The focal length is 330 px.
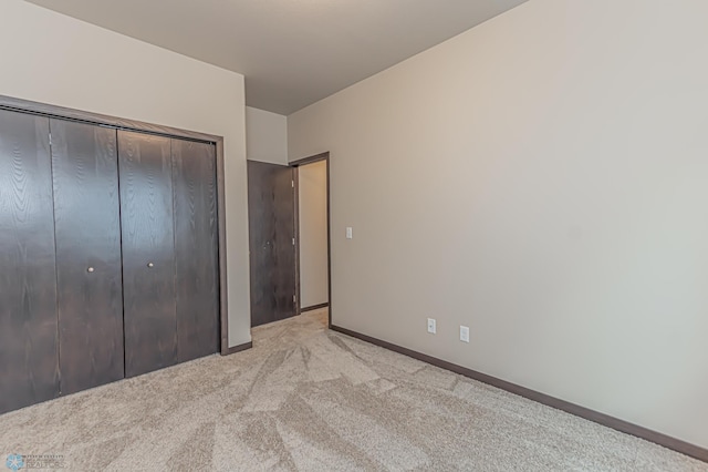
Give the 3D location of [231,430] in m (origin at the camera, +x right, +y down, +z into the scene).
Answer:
(-0.73, 1.15, 1.98)

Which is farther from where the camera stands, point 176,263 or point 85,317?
point 176,263

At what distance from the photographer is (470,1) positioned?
2211mm

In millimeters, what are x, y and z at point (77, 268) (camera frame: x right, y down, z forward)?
(-2026, 240, 2445)

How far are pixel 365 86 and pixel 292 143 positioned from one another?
53.7 inches

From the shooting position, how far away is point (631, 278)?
1891 millimetres

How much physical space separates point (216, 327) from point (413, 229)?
208 cm

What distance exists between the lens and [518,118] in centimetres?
230

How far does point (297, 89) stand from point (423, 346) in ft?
9.48

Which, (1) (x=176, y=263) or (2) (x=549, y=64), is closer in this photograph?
(2) (x=549, y=64)

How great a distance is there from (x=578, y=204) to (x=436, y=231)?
103cm

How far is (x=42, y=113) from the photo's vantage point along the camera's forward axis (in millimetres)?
2277

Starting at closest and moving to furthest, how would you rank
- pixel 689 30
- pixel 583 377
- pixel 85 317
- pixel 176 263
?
pixel 689 30 → pixel 583 377 → pixel 85 317 → pixel 176 263

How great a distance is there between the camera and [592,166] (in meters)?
2.00

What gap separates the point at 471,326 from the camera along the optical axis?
103 inches

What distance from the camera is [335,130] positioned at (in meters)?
3.72

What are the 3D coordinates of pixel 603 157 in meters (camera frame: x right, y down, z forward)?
(1.47, -0.46, 1.96)

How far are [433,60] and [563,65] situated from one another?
1043 millimetres

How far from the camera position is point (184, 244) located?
9.75 ft

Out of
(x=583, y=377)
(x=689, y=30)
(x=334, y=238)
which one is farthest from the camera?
(x=334, y=238)

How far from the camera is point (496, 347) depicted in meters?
2.47

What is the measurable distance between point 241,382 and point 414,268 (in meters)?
1.70

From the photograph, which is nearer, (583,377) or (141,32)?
(583,377)
